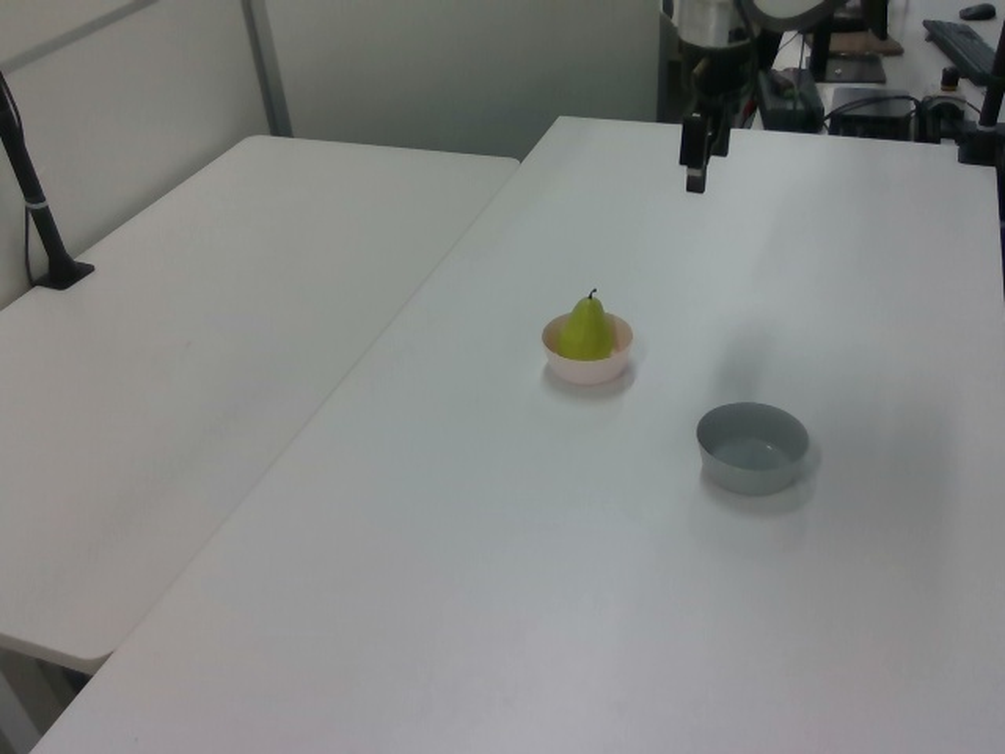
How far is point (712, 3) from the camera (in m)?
0.984
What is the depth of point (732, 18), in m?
0.988
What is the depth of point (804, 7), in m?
0.865
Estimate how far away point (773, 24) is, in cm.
89.2
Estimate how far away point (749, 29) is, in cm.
100.4
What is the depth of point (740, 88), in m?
1.054
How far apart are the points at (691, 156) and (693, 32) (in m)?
0.135
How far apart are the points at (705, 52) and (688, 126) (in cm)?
8.0
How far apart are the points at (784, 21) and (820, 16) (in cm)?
3.2
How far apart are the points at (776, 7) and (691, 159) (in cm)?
22.5
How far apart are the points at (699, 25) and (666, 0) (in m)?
0.086
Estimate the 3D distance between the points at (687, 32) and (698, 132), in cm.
10.5
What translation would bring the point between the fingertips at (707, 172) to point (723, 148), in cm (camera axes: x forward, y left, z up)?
1.9, -2.3, 3.3
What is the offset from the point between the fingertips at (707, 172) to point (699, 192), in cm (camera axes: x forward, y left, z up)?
-3.5, 1.7, -3.1
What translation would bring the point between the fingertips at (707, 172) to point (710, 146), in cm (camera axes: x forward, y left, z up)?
-7.0, 1.2, 1.3
